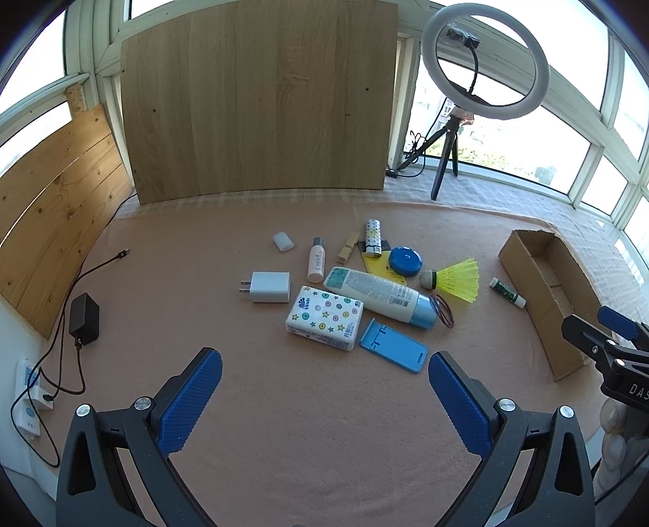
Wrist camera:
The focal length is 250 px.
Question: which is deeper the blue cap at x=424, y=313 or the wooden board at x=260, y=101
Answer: wooden board

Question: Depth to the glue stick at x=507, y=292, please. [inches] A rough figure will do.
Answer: 12

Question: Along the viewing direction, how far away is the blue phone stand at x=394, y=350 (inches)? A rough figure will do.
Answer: 10

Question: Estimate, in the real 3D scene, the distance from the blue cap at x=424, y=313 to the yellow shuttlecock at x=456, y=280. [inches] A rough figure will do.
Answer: 3

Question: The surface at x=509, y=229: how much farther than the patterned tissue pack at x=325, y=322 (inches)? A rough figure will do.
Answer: 7

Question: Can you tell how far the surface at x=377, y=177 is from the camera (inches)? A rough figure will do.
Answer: 19

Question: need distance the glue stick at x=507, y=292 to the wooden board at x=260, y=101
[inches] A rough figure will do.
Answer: 21

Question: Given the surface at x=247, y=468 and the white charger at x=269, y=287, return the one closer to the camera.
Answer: surface at x=247, y=468

